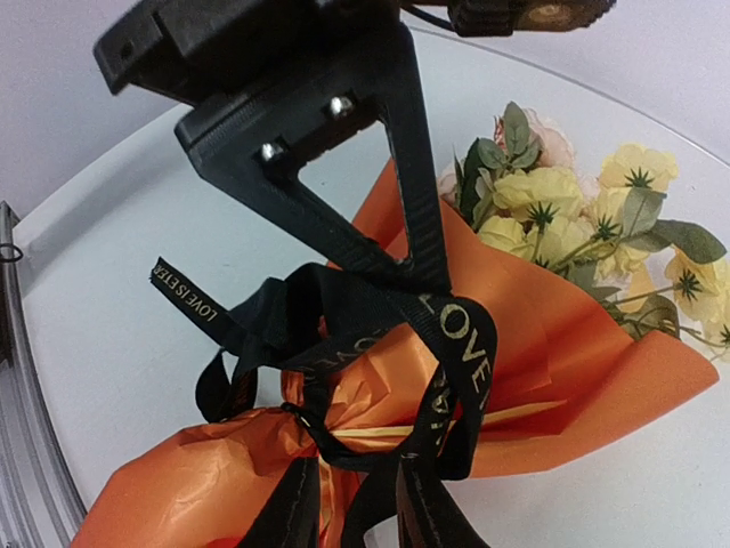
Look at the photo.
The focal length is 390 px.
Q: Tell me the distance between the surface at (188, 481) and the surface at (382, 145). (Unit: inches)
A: Roughly 13.5 in.
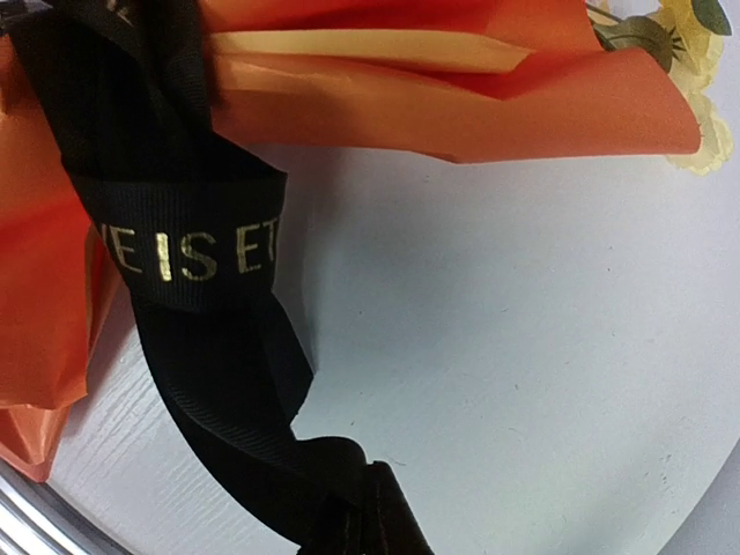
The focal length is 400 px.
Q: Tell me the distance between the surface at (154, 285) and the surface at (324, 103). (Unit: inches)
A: Roughly 2.4 in.
